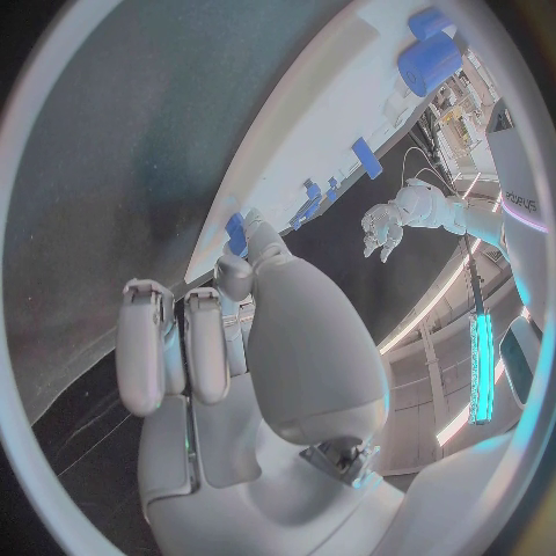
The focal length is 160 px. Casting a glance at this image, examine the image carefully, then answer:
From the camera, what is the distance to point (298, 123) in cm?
6.1

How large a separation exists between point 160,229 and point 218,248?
7.9 centimetres

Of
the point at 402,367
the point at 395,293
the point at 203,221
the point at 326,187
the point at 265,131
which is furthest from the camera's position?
the point at 402,367

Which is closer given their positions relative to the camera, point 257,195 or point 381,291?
point 257,195

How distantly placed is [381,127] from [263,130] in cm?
23.5

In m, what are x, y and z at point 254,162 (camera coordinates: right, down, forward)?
(-0.010, -0.051, 0.077)

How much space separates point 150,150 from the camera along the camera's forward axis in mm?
41

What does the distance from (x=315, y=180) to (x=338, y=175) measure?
0.156m

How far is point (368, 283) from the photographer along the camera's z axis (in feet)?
3.578

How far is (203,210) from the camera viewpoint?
0.100 m

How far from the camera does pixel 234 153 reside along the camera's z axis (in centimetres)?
7.8

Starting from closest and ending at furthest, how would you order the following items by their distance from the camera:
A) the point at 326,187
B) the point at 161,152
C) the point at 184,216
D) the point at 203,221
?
the point at 161,152
the point at 184,216
the point at 203,221
the point at 326,187

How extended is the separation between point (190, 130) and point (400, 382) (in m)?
3.220

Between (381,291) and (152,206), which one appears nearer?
(152,206)

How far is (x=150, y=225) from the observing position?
7.0 cm

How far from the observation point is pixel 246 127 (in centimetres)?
6.7

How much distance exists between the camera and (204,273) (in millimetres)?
190

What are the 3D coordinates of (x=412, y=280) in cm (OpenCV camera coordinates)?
(115.9, 1.9, 98.2)

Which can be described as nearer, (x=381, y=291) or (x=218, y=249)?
(x=218, y=249)

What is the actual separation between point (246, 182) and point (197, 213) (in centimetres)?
4.0

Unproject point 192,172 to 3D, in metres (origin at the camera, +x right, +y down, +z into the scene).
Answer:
(-0.041, -0.044, 0.067)

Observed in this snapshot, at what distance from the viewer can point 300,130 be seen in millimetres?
66

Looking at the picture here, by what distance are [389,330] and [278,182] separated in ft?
4.920
